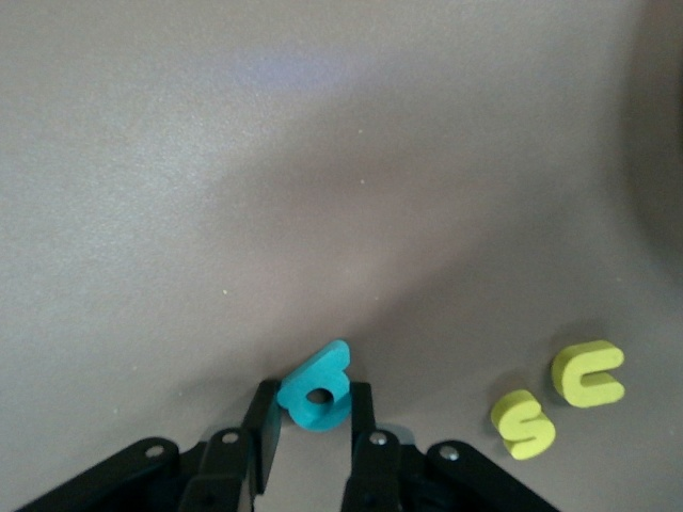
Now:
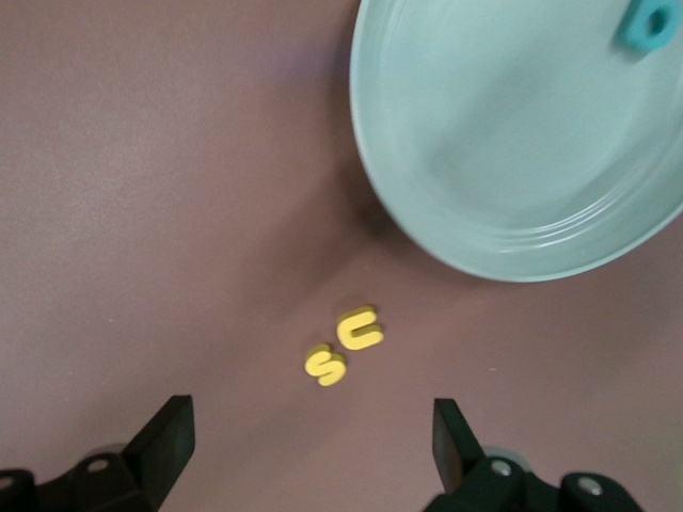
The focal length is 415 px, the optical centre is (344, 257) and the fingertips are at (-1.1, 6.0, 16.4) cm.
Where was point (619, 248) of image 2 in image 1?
out of view
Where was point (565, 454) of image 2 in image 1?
out of view
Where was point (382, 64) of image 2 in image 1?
out of view
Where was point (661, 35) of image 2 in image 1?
out of view
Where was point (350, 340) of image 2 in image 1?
[577, 390]
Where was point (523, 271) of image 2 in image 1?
out of view
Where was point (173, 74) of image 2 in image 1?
out of view
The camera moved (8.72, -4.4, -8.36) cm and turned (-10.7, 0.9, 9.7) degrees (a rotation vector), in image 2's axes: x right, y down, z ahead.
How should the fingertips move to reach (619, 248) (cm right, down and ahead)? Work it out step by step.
In image 1: out of view, so can't triangulate
Estimated depth ≈ 22.1 cm
Right of the camera ≈ 14.9 cm
Down from the camera ≈ -0.5 cm
From the fingertips = (right, down, depth) − fingertips = (14.9, -0.5, 22.1) − (-1.1, 6.0, 16.4) = (16.0, -6.5, 5.7) cm
Would the fingertips close on that exact spot? no
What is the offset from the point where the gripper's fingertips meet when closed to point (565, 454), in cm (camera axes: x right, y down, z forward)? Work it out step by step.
In image 1: out of view, so can't triangulate
Estimated depth ≈ 31.2 cm
Right of the camera ≈ 16.9 cm
Down from the camera ≈ 15.1 cm
From the fingertips = (right, down, depth) − fingertips = (16.9, 15.1, 31.2) − (-1.1, 6.0, 16.4) = (18.0, 9.1, 14.8) cm
Would the fingertips close on that exact spot? no
